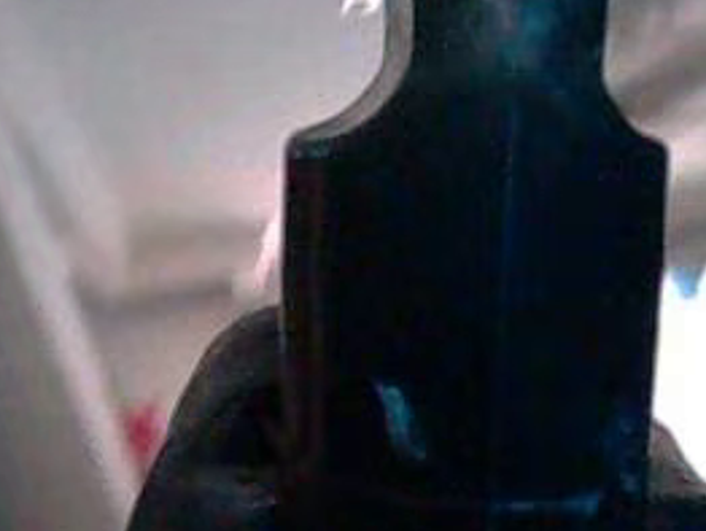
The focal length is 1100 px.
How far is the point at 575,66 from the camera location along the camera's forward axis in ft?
0.209

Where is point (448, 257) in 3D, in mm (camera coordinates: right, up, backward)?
(5, 0, -62)

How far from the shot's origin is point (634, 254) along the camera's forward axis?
0.063m

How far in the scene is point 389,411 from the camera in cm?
6.3

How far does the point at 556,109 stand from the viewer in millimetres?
63

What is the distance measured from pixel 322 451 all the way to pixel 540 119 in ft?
0.075

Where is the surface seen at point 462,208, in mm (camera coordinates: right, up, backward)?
(6, 3, -62)

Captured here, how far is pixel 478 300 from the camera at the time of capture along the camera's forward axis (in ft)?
0.203

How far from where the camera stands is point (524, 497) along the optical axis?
0.062m

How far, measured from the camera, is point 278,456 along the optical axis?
0.069m

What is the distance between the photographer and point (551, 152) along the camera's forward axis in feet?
0.204

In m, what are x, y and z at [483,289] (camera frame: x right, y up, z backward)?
(0.007, -0.001, -0.062)

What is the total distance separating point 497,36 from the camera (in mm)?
64
